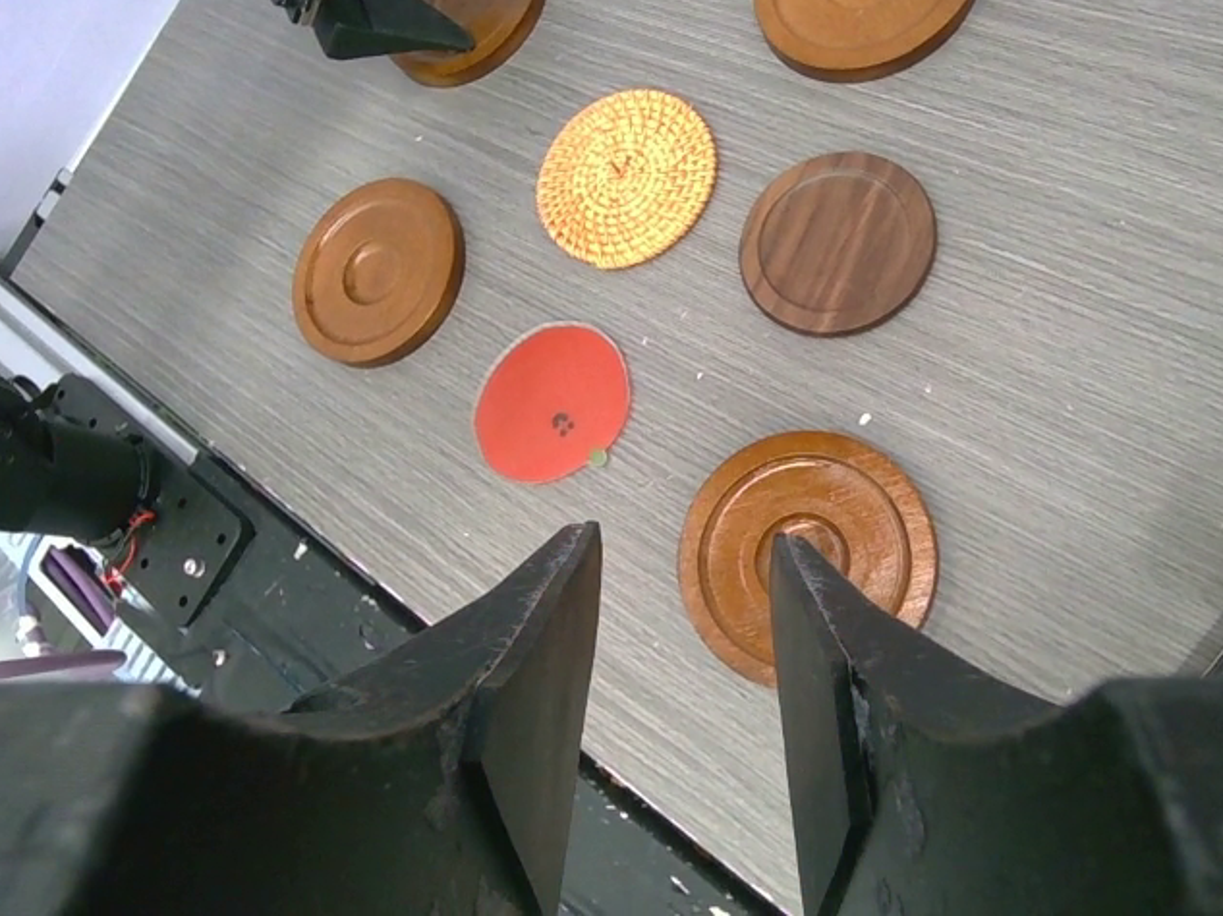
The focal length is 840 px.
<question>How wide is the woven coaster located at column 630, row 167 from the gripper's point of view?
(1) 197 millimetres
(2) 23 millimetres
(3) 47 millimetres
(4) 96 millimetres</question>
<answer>(4) 96 millimetres</answer>
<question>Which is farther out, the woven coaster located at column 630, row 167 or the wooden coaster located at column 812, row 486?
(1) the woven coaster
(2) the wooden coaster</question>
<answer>(1) the woven coaster</answer>
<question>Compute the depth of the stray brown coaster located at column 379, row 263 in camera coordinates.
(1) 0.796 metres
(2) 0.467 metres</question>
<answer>(2) 0.467 metres</answer>
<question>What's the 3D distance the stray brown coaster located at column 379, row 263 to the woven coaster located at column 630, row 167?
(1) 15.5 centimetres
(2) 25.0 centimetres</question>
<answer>(1) 15.5 centimetres</answer>
